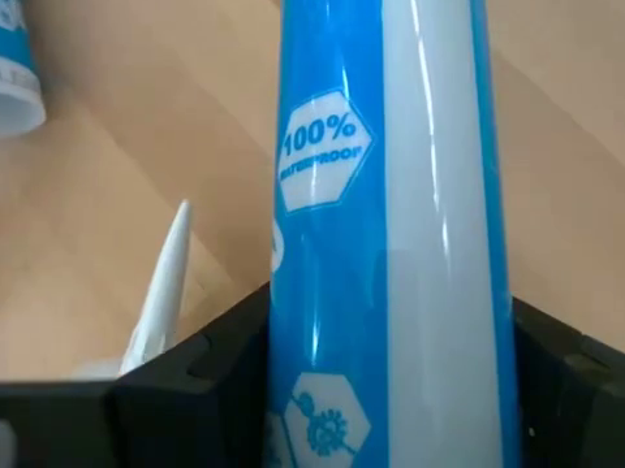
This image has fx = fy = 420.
1. Give me the depth of point column 600, row 202.
~153 mm
2. Checking: how far is point column 258, row 295 from my camera right now?
~93 mm
3. What's the distance from my viewpoint to point column 208, row 55?
~193 mm
4. How far is point column 89, row 259 from where the picture was taken?
~201 mm
5. Check: point column 374, row 56 nearer than 100 mm to camera? Reply YES or NO.
YES
